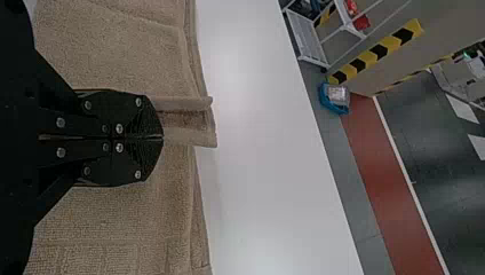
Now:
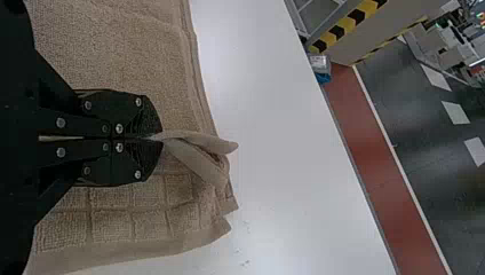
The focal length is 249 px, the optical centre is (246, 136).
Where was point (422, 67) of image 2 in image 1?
[448, 97]
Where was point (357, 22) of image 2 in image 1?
[379, 57]
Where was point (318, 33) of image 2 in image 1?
[338, 65]
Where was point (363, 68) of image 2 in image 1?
[383, 99]
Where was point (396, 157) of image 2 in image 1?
[414, 194]
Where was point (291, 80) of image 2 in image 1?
[299, 162]
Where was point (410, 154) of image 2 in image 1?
[429, 191]
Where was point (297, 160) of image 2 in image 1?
[298, 259]
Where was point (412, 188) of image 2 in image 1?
[431, 230]
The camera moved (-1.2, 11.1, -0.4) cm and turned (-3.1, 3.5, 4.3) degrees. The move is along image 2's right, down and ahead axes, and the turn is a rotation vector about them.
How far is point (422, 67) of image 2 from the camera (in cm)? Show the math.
Same point in image 1: (448, 97)
Lens distortion: small
Without the rotation = (448, 97) rotated by (3.1, -3.5, -4.3) degrees = (422, 71)
Parallax in y = 71 - 67 = 4 px, too small to triangulate
Depth by eye ~ 568.2 cm
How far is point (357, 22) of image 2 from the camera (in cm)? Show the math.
Same point in image 1: (379, 57)
Lens distortion: small
Without the rotation = (379, 57) rotated by (3.1, -3.5, -4.3) degrees = (356, 35)
Parallax in y = 35 - 22 = 13 px
Pixels from centre = 35 - 136 = -101 px
Depth = (focal length * move down - pixels from centre * move ahead) / parallax = (249 * 11.1 - (-101) * (-0.4)) / 13 = (2763.9 - 40.4) / 13 = 2723.5 / 13 = 209.5 cm
